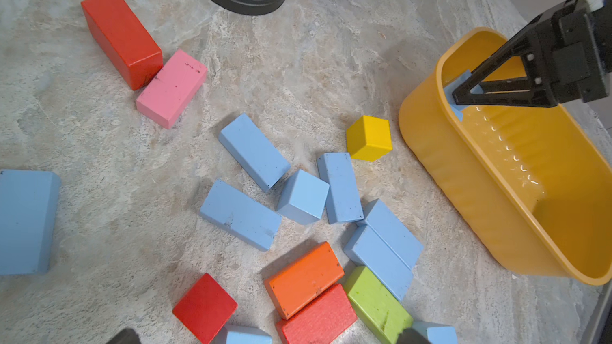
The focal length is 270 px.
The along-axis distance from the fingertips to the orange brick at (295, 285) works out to 8 centimeters.
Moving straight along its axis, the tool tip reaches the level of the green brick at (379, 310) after 9 centimeters.
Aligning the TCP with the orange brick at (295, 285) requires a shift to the right.
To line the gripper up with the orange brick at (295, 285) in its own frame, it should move 2 centimeters to the right and 7 centimeters down.
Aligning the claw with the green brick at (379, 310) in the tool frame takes 9 centimeters to the right and 9 centimeters down.
